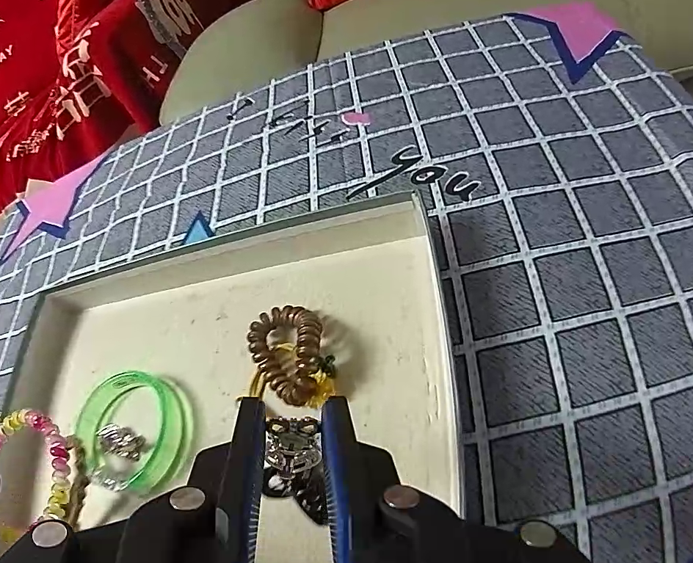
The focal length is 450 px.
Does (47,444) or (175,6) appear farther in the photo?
(175,6)

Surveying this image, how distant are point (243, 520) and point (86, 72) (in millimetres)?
910

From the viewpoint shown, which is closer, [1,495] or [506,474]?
[506,474]

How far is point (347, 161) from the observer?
306mm

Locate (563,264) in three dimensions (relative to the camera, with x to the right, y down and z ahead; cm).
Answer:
(11.3, -0.9, 21.5)

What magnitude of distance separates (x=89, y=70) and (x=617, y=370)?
36.12 inches

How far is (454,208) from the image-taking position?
0.256 m

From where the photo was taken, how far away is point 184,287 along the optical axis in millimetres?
285

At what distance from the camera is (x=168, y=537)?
6.0 centimetres

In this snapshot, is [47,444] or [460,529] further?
[47,444]

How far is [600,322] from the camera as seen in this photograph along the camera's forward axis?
192 mm

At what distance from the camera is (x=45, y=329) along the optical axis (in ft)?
0.952

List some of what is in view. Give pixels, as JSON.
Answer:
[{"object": "brown coil bracelet", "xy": [291, 346]}, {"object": "green bangle", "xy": [165, 418]}, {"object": "small silver charm", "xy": [291, 448]}]

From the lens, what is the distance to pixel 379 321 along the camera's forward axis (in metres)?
0.228

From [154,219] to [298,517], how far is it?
0.870 feet

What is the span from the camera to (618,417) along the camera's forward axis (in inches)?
6.54

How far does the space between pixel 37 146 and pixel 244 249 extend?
964mm

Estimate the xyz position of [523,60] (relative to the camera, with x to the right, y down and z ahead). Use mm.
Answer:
(149, -179, 316)
